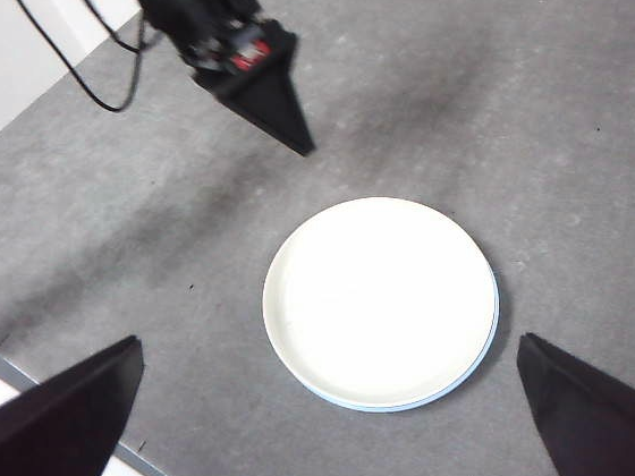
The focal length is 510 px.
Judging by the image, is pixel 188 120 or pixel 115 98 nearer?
pixel 188 120

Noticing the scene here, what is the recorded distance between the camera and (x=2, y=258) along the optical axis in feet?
2.036

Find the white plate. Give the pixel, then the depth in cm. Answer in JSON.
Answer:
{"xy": [377, 298], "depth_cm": 47.3}

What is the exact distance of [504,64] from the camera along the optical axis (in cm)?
62.4

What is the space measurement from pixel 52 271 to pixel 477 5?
2.127 feet

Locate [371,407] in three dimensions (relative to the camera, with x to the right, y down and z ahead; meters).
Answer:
(0.042, 0.132, 0.401)

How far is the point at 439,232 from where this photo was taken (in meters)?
0.483

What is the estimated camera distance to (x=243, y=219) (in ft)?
1.871

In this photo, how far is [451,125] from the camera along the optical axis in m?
0.585

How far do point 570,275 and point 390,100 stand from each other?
12.06 inches

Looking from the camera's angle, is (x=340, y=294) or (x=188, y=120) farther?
(x=188, y=120)

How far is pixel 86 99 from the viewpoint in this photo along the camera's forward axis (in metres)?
0.782

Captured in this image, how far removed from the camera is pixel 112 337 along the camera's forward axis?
520mm

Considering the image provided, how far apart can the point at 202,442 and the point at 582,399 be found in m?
0.400

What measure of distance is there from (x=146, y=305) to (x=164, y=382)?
0.091 m

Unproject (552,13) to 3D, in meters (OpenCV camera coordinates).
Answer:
(0.308, -0.295, 0.660)

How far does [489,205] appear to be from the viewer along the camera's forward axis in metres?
0.511

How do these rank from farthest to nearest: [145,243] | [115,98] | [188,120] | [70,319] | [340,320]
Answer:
[115,98]
[188,120]
[145,243]
[70,319]
[340,320]
